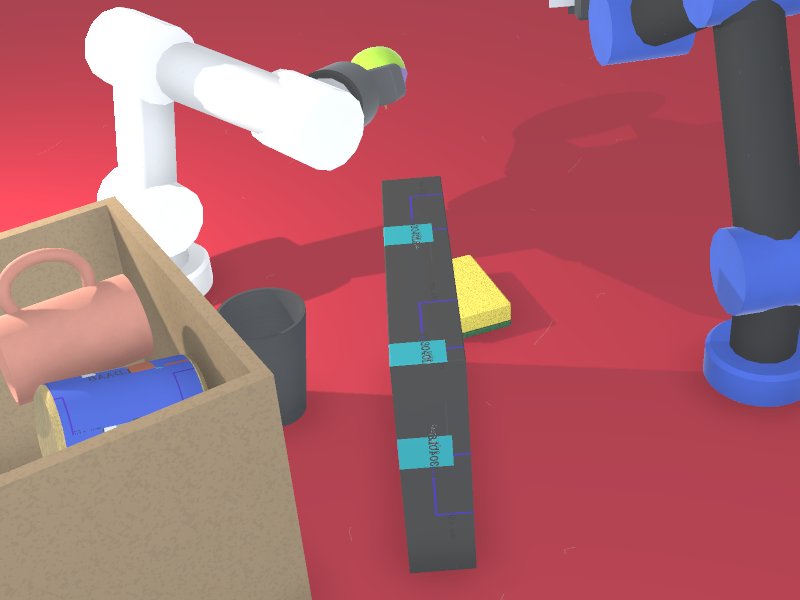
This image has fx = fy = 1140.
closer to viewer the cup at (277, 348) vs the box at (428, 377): The box.
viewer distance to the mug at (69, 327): 0.805 meters.
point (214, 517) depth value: 0.753 meters.
